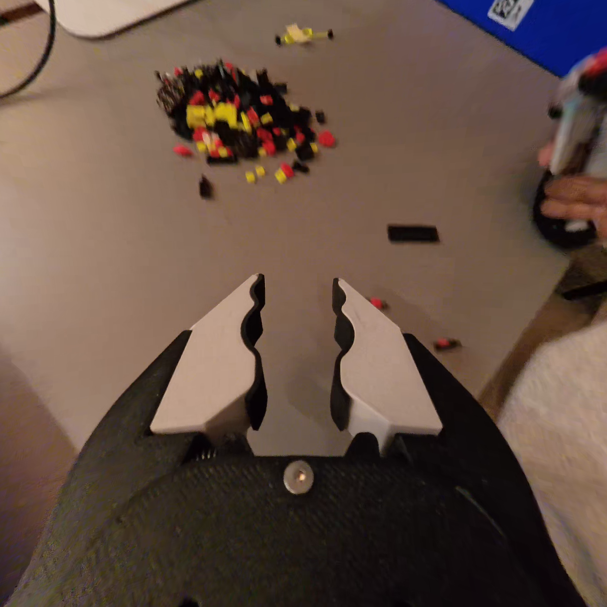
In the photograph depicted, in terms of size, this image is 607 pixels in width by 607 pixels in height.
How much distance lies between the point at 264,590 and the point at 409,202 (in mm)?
286

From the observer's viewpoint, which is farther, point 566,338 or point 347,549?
point 566,338

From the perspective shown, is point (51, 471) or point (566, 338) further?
point (566, 338)

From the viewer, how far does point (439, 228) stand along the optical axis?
0.824 ft

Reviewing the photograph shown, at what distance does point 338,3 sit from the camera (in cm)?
33.3

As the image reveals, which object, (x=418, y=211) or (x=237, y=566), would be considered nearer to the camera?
(x=237, y=566)

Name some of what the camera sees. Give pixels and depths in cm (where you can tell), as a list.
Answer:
- grey table (98, 262): 20.6 cm
- black lego plate (413, 233): 24.2 cm
- cable (48, 51)
- blue bin (542, 29): 31.7 cm

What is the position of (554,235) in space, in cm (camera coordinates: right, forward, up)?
(23.8, 24.1, 6.5)

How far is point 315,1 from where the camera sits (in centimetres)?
32.9

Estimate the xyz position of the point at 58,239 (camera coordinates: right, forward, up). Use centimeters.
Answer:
(-20.0, 20.8, 5.2)

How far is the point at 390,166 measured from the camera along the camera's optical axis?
10.51 inches

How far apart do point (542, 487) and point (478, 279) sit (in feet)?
0.527

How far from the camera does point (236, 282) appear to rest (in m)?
0.214

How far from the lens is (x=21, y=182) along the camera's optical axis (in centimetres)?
21.8

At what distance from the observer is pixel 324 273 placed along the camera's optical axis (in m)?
0.225

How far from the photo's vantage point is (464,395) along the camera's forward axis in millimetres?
71

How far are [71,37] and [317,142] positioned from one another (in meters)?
0.282

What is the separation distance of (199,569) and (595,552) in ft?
0.750
